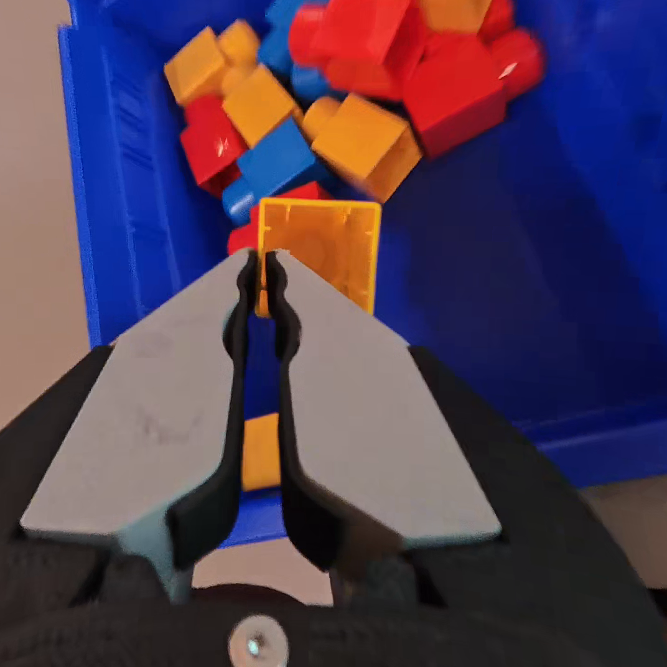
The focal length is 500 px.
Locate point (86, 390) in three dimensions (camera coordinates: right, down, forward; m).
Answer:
(-0.042, 0.010, 0.081)

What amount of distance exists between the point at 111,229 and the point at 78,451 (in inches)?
6.78

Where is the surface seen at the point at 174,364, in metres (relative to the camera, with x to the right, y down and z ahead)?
(-0.030, 0.005, 0.088)

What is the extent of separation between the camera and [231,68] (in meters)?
0.276

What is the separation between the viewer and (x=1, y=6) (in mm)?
417

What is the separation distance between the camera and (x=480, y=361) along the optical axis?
0.240 meters

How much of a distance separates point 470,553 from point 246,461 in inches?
7.20

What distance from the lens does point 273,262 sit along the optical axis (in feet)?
0.394

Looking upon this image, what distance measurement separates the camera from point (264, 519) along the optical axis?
0.212 m

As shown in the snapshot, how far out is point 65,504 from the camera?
64mm

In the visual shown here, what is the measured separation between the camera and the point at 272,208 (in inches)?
5.07

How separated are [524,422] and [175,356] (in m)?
0.181

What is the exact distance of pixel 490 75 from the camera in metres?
0.218

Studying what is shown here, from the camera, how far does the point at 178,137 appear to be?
0.284 m

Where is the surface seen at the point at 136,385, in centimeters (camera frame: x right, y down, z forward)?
(-3.5, 0.9, 8.3)
